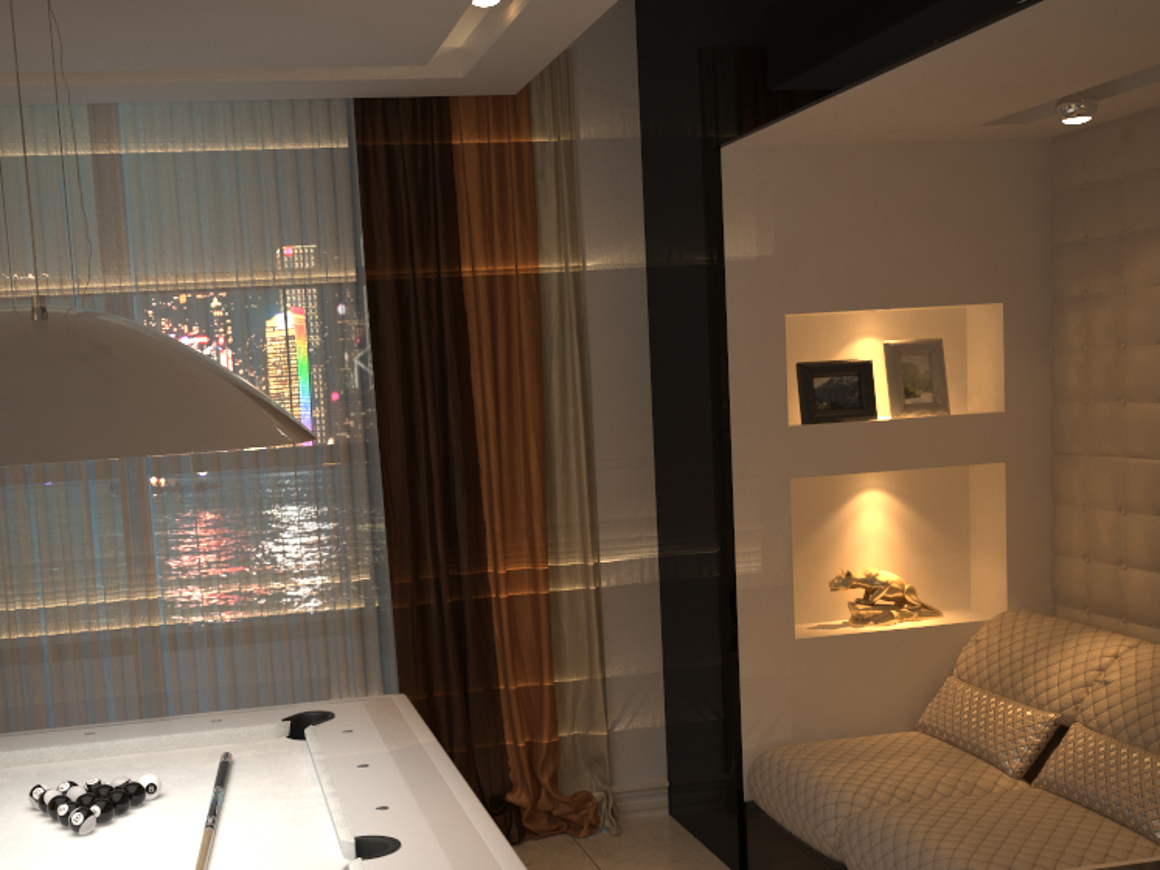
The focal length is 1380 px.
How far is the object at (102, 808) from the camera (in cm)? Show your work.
Edge pixels: (29, 797), (160, 788)
Real size ≈ 29.1 cm
Apparent size = √((160 − 29)² + (797 − 788)²) = 131 px
Depth = focal length × real size ÷ apparent size = 1380 × 29.1 ÷ 131 = 306.5 cm
